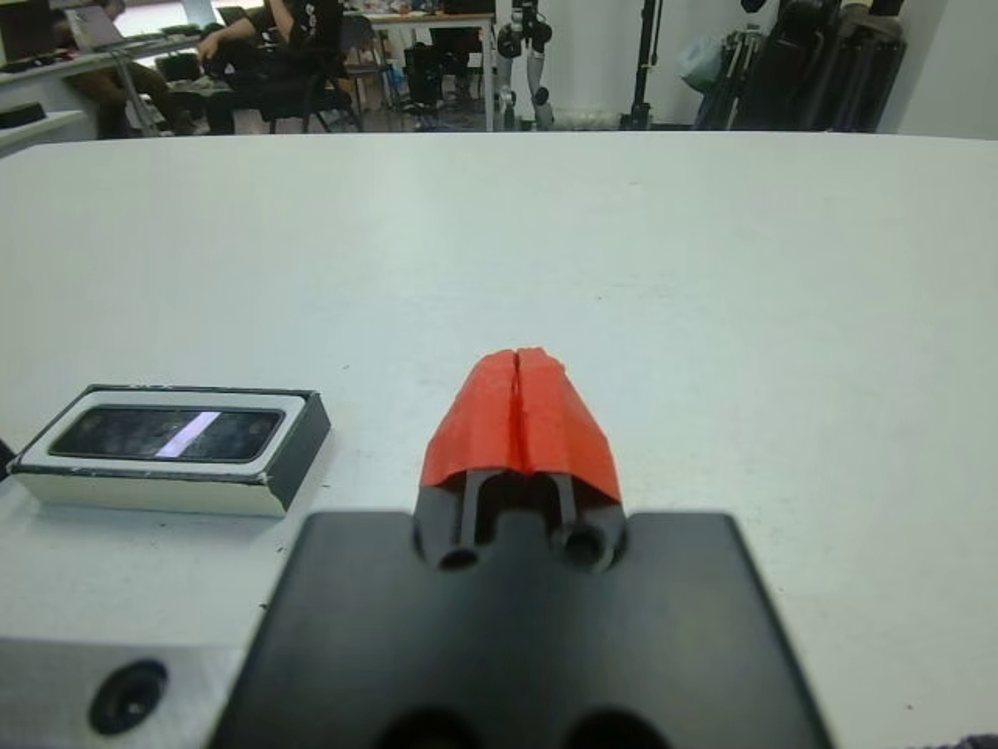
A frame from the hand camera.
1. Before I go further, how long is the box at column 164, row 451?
10.6 centimeters
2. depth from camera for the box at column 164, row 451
16.9 centimeters
